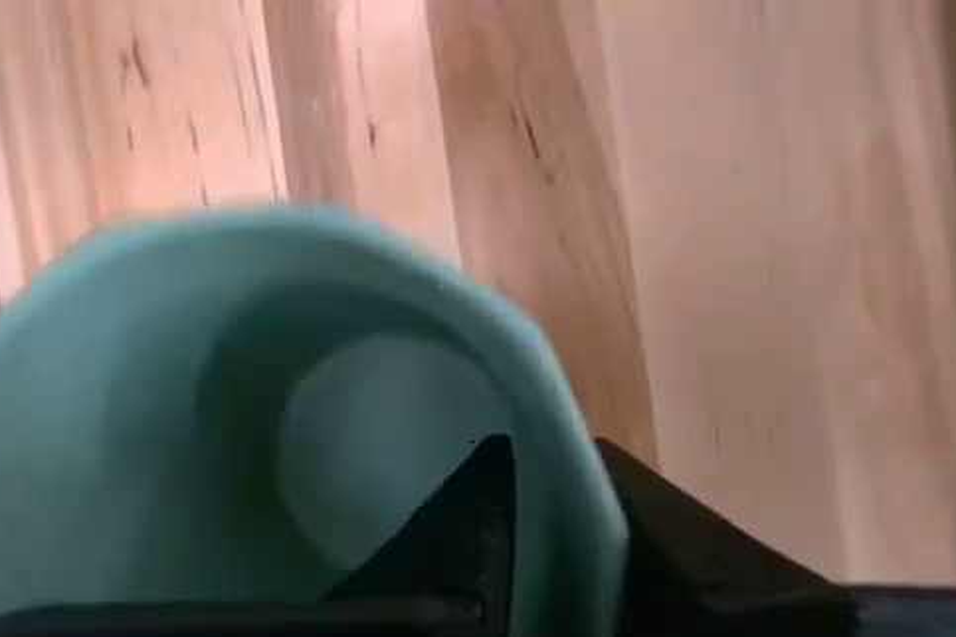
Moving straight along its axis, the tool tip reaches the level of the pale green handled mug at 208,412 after 0.03 m.
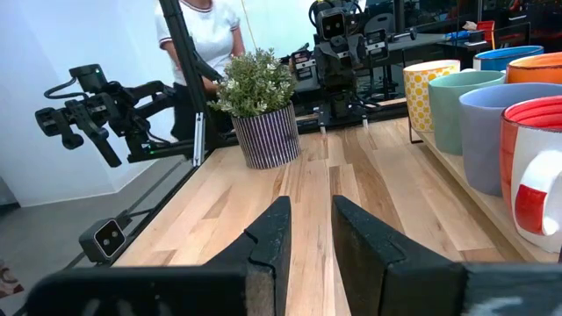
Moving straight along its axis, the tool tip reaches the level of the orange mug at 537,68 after 0.24 m.
